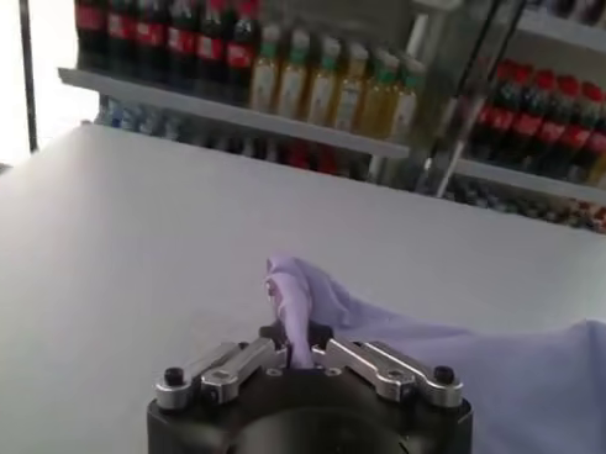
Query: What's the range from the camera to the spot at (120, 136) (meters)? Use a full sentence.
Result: Relative to the camera, the spot at (120, 136) sits at a depth of 0.49 m.
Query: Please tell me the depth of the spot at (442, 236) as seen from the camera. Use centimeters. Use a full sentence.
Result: The spot at (442, 236) appears at a camera distance of 48 cm.
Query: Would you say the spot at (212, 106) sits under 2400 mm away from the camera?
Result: yes
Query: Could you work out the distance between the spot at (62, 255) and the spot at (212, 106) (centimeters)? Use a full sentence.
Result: The direct distance between the spot at (62, 255) and the spot at (212, 106) works out to 78 cm.
